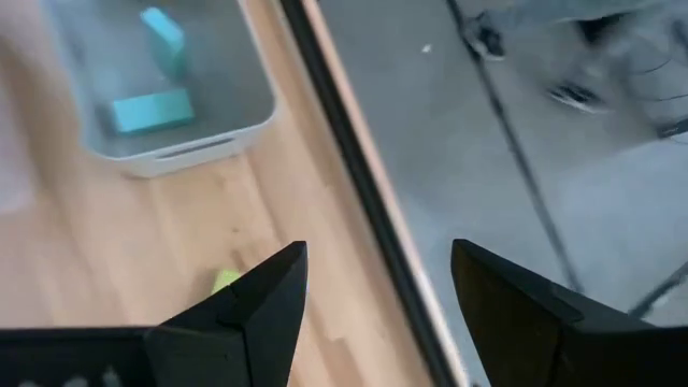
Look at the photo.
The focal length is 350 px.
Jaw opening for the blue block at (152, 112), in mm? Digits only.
31
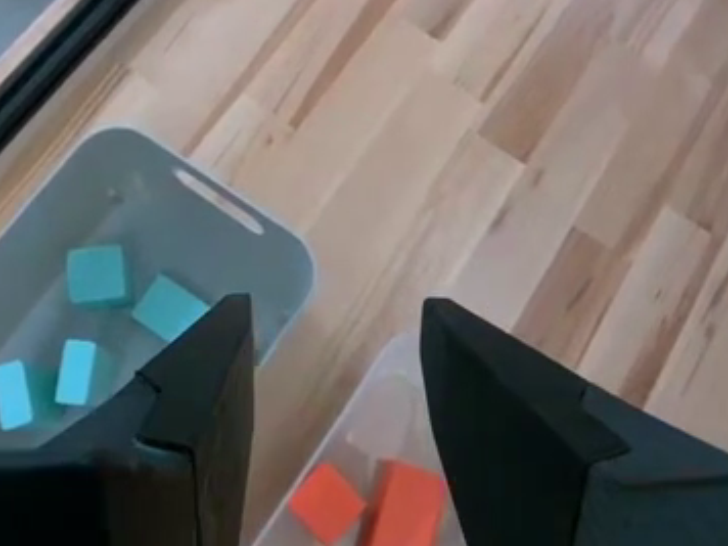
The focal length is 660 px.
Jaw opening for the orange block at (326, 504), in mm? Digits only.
28
